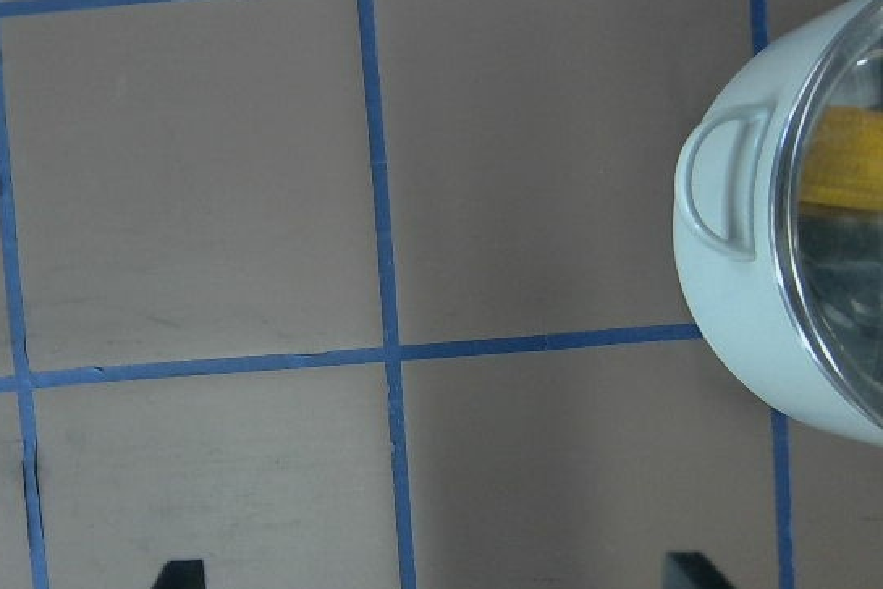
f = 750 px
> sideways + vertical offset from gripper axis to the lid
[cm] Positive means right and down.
(21.5, -10.5)
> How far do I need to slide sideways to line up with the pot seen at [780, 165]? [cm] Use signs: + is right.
17.1
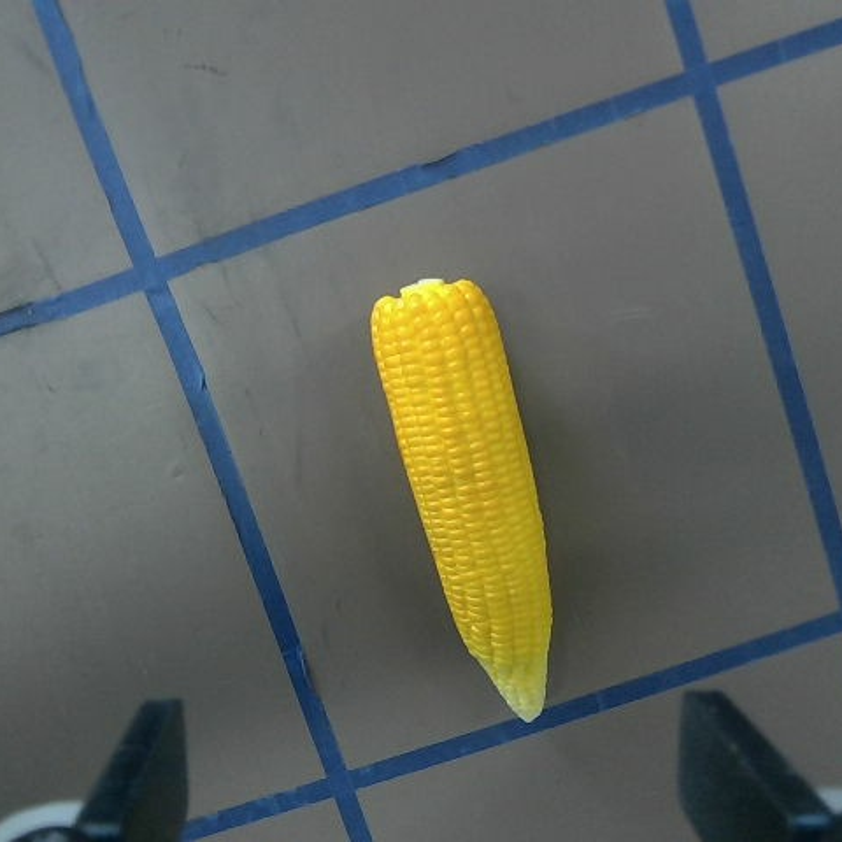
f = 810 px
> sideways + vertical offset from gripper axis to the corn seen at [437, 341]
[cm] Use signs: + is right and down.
(1.4, -7.3)
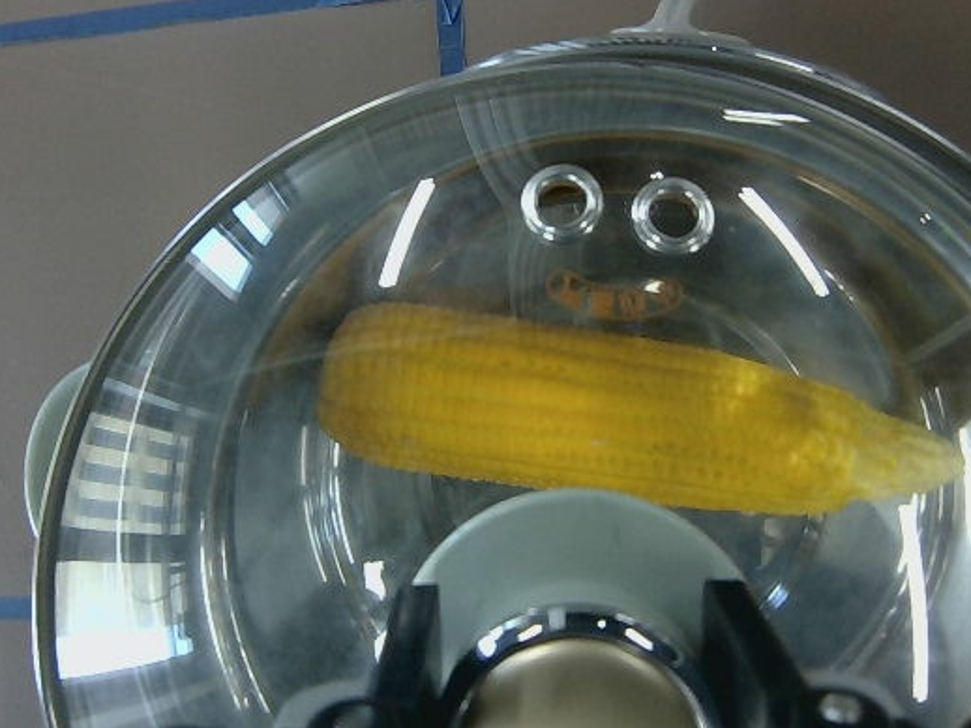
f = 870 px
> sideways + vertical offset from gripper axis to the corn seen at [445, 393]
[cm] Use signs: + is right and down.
(-2.9, -2.9)
